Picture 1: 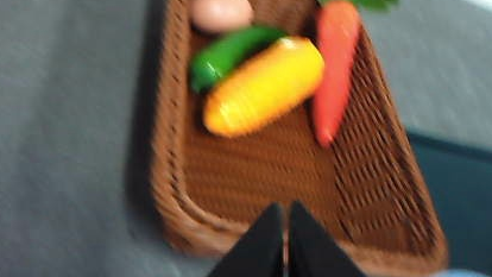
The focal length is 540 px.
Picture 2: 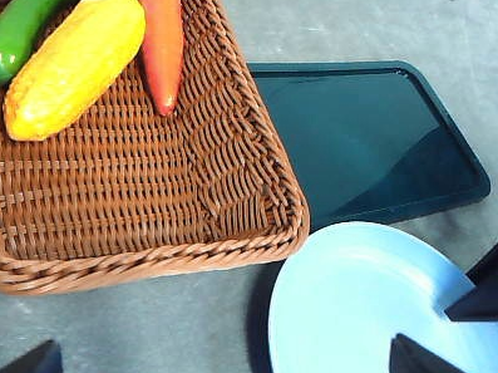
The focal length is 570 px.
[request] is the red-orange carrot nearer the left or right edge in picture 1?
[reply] right
